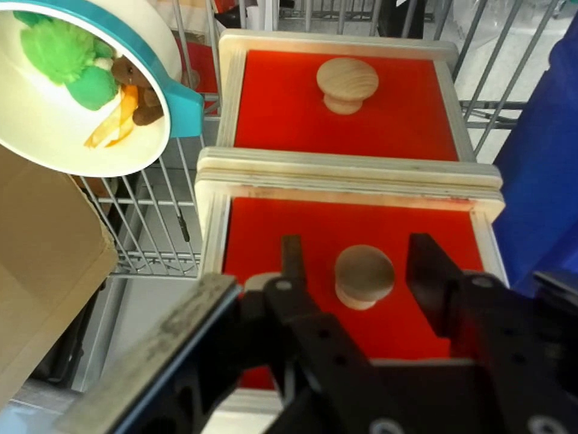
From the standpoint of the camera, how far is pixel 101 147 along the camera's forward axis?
29.3cm

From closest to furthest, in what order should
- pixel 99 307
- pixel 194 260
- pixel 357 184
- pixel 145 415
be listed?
pixel 145 415 → pixel 357 184 → pixel 194 260 → pixel 99 307

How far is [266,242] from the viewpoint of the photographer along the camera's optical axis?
0.194 m

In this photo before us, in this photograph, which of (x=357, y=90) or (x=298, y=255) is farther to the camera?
(x=357, y=90)

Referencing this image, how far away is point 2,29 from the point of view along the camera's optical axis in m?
0.250

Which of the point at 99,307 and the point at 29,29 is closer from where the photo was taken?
the point at 29,29

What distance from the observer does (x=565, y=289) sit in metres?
0.119

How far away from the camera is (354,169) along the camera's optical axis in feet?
0.679

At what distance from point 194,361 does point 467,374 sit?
58 mm

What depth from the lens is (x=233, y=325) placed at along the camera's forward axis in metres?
0.113

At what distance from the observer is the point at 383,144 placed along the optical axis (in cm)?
22.7

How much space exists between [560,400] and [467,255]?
0.128 metres

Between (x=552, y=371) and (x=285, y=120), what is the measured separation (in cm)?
17.6

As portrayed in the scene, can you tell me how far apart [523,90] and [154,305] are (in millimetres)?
981

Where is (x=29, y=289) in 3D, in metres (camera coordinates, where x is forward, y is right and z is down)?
(0.388, -0.231, 0.064)

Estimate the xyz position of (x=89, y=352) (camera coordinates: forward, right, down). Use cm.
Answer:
(97.4, -44.3, 30.2)

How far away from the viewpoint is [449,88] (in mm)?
254

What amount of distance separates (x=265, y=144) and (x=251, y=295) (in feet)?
0.365

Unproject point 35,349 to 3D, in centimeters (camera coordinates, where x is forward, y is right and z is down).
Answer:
(41.9, -24.3, 12.7)

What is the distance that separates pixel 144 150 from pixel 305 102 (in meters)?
0.112

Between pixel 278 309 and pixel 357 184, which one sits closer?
pixel 278 309

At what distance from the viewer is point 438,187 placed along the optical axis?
20.9 cm

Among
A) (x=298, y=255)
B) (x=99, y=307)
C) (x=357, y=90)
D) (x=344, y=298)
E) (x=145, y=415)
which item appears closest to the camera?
(x=145, y=415)
